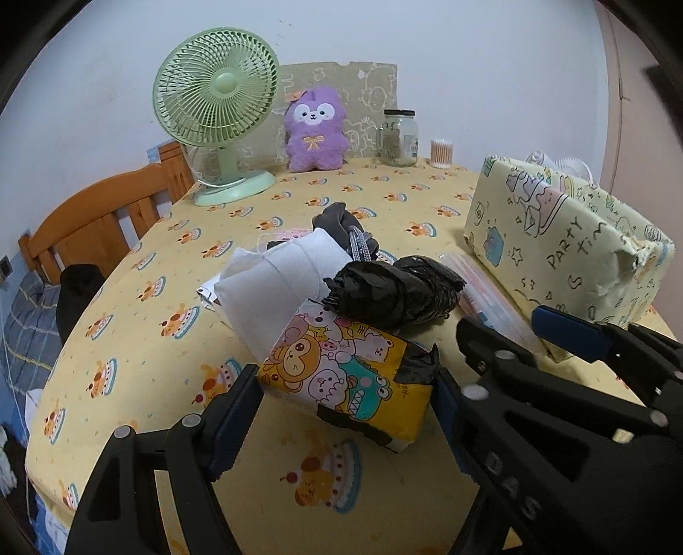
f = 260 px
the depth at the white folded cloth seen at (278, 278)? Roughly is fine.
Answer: 0.14 m
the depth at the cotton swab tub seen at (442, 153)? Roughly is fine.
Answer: 0.54 m
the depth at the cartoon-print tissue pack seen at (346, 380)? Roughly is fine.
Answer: 0.10 m
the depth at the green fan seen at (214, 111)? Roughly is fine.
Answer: 0.29 m
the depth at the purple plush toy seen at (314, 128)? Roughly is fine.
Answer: 0.48 m
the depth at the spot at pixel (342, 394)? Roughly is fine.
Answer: 0.10 m
